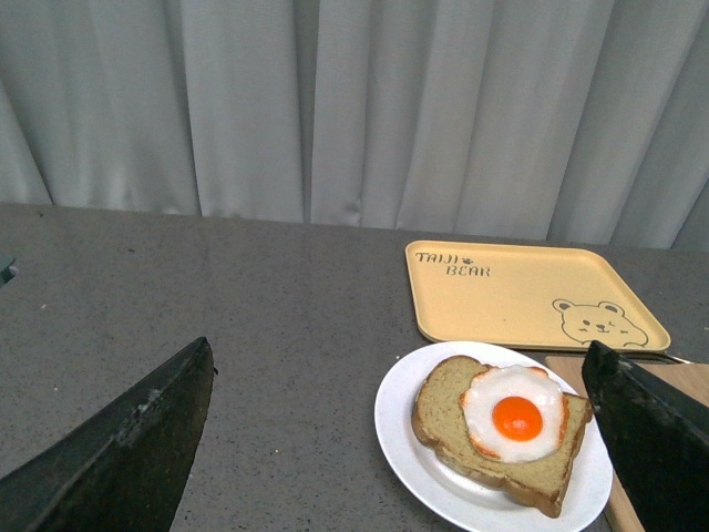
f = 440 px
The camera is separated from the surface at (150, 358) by 0.468 metres.
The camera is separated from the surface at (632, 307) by 0.597 metres.
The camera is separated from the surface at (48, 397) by 0.418 metres.
